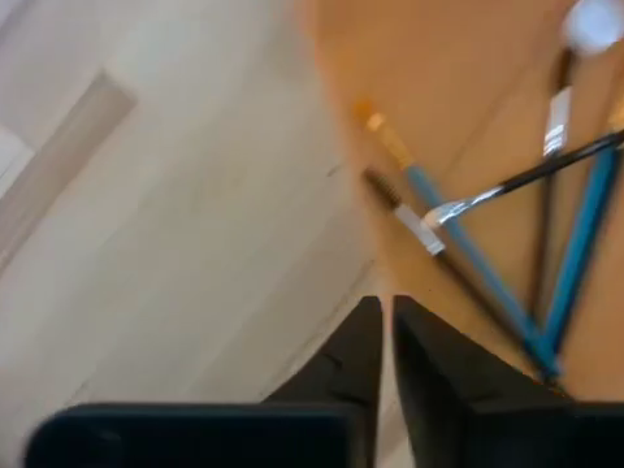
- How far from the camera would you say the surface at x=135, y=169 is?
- About 0.225 metres
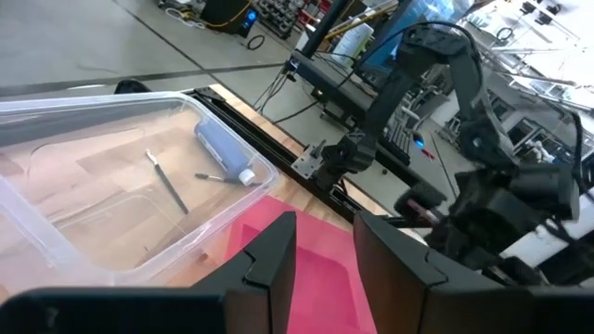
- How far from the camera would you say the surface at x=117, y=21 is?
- About 2.816 metres
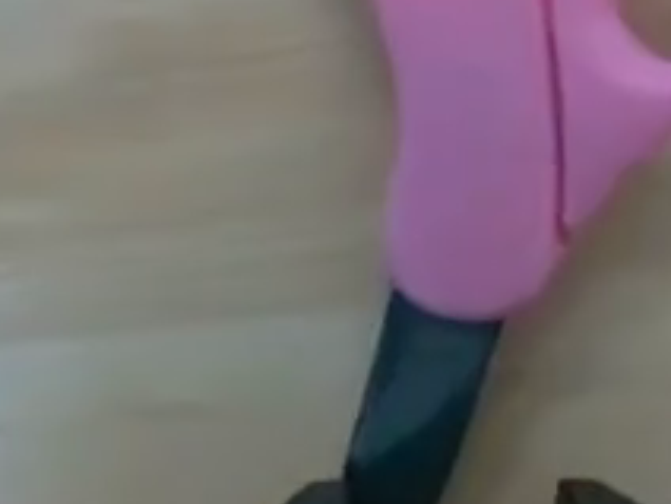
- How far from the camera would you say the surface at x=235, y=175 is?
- About 0.107 metres
